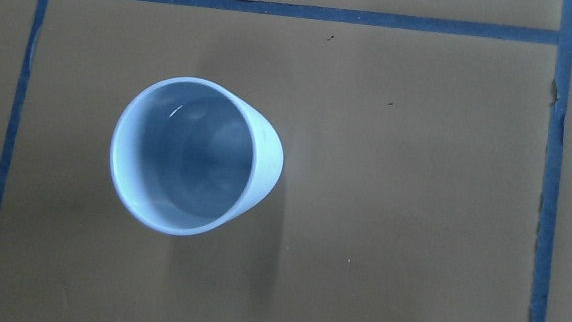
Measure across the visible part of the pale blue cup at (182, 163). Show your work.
Physical size ≈ 8.4 cm
Opposite edges: (133, 213), (244, 102)
Apparent size = √((244 − 133)² + (213 − 102)²) = 157 px
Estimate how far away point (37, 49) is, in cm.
37.3
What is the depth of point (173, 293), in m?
0.328
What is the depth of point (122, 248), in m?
0.339
